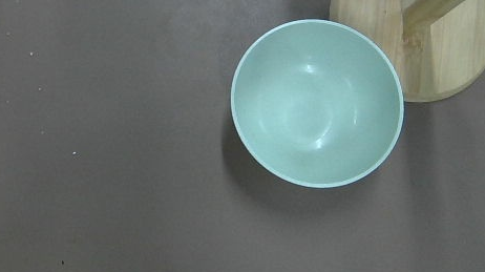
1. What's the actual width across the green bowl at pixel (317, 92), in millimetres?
133 millimetres
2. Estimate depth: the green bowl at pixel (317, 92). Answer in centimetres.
42.6 centimetres
